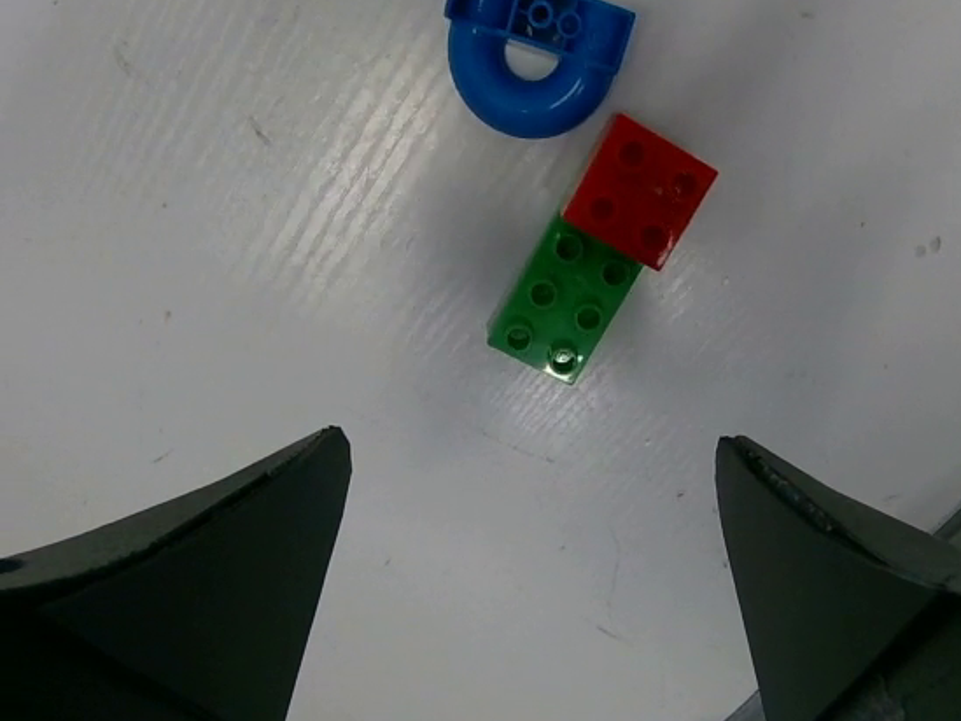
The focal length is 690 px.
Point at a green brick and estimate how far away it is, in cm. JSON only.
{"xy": [573, 284], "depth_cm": 21.0}
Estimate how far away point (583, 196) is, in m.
0.18
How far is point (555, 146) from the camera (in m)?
0.21
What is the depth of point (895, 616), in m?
0.07
